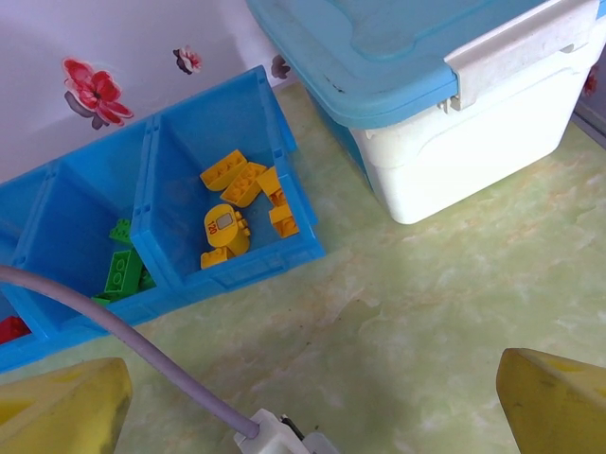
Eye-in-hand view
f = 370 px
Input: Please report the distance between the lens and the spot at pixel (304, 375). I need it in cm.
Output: 33.3 cm or so.
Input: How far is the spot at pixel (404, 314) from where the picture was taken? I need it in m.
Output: It's 0.334 m away.
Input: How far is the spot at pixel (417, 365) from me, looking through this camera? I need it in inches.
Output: I'd estimate 12.1 in.
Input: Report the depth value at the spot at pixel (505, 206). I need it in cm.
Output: The depth is 36.1 cm.
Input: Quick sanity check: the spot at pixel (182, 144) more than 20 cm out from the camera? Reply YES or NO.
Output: YES
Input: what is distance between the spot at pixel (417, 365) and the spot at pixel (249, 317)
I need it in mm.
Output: About 173 mm, straight-line.
